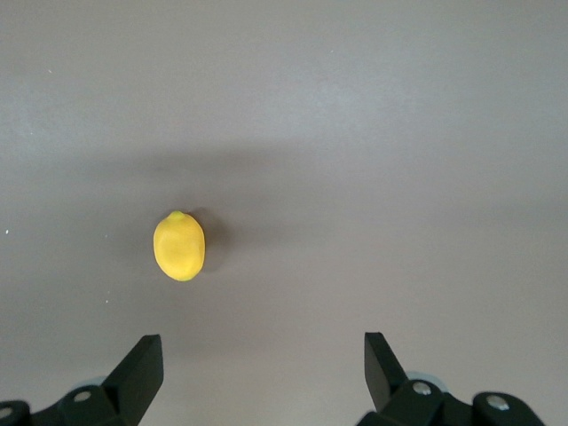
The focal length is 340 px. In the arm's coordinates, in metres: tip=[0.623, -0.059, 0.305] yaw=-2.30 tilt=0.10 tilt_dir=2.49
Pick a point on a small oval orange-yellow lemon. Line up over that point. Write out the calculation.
Small oval orange-yellow lemon: pixel (179, 247)
Going straight down, the gripper lands at: (273, 209)
Offset right in the image ~ -0.115 m
Offset up in the image ~ -0.034 m
Image right, in the arm's axes = (cos(yaw), sin(yaw)) = (cos(-2.30), sin(-2.30)) = (-0.666, -0.746)
Image up, in the arm's axes = (-sin(yaw), cos(yaw)) = (0.746, -0.666)
Move = offset right * image right + offset up * image up = -0.115 * (-0.666, -0.746) + (-0.034) * (0.746, -0.666) = (0.051, 0.108) m
Target = tip + move = (0.623, -0.059) + (0.051, 0.108) = (0.674, 0.049) m
Distance to move = sqrt(0.051**2 + 0.108**2) = 0.119 m
Lined up before moving (within 0.02 m)? 0.119 >= 0.02, so no
